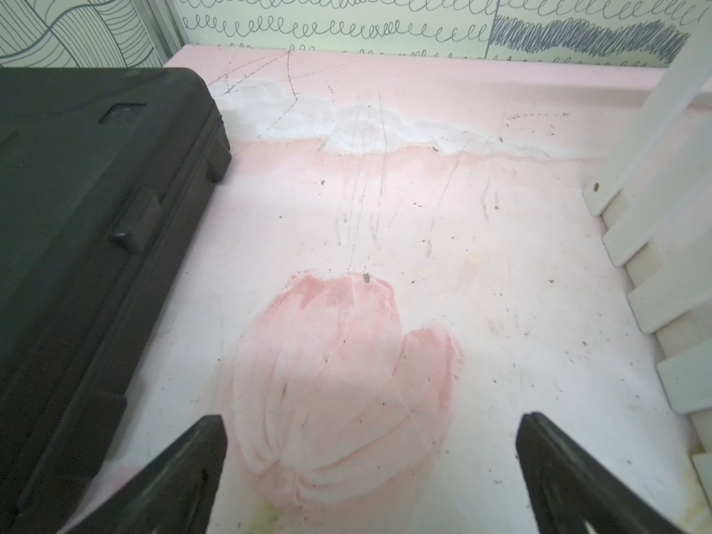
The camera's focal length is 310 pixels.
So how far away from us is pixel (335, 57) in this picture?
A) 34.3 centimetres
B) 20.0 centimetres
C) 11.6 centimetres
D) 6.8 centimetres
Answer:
A
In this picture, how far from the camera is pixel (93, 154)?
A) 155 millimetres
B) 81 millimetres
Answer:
A
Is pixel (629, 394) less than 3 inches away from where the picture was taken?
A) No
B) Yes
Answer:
A
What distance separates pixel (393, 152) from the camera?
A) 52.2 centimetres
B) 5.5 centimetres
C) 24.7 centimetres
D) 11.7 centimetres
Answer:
C
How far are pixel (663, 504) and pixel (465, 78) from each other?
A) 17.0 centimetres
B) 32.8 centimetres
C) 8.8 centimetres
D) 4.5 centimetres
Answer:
B
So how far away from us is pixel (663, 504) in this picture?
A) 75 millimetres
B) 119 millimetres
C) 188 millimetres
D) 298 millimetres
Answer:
B
